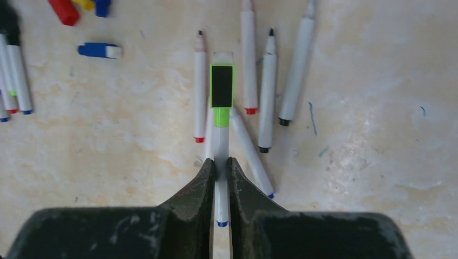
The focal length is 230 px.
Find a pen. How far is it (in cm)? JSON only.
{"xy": [269, 60], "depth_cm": 16.1}
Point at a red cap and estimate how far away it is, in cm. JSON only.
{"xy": [250, 110], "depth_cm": 17.4}
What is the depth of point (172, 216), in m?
0.034
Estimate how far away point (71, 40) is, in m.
0.218
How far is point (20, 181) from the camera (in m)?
0.293
